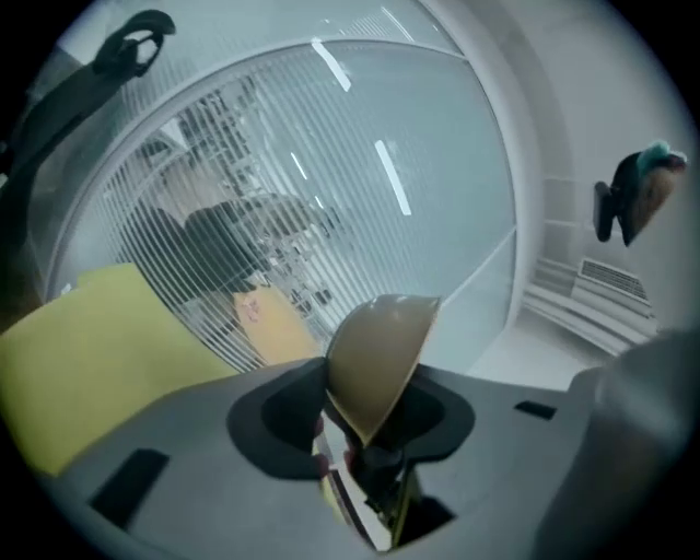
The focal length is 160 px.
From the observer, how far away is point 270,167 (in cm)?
32.0

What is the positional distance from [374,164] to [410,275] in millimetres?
370

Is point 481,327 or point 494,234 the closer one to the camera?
point 494,234

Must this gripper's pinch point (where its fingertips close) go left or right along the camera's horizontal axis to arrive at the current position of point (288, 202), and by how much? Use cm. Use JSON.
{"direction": "left", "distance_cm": 15.8}

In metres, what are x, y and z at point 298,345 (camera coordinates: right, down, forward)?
(-0.165, 0.209, 0.482)

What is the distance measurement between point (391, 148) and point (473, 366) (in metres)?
1.552

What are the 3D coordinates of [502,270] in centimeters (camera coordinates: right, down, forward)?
(97.3, -5.0, 83.8)

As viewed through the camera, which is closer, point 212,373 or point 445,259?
point 212,373

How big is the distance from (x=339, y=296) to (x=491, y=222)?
2.719ft

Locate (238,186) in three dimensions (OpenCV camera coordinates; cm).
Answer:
(-25.8, -21.3, 30.9)

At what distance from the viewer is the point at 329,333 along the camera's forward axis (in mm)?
510

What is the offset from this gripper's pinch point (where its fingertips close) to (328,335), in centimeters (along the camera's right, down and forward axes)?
(-7.9, 13.0, 40.2)

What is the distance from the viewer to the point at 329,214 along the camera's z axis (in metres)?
0.403

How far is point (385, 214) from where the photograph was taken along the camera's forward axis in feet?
1.492

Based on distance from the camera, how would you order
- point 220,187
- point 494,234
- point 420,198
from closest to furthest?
point 220,187, point 420,198, point 494,234

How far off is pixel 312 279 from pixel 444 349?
0.845 m

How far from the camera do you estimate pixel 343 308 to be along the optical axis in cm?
50.3

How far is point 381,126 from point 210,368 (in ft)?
2.643

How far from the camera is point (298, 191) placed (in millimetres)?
360

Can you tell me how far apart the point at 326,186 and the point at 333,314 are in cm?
36.0

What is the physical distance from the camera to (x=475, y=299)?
0.785 metres

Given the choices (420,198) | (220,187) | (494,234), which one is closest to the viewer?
(220,187)

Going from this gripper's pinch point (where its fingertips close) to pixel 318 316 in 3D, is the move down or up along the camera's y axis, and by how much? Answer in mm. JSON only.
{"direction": "down", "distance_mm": 61}

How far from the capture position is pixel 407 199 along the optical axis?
1.524 feet

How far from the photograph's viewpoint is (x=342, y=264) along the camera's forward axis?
457 mm

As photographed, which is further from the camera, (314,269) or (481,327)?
(481,327)

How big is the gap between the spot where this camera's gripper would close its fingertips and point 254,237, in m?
0.377
